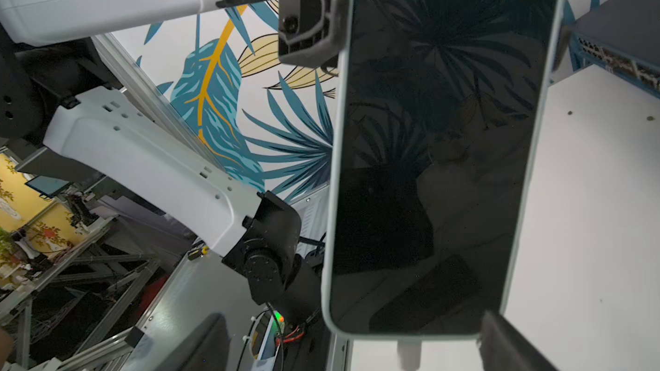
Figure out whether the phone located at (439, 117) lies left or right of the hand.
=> right
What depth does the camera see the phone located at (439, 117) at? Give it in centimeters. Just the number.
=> 10.5
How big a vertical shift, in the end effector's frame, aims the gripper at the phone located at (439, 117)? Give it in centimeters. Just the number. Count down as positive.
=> -5.0
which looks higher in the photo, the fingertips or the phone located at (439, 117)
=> the phone located at (439, 117)
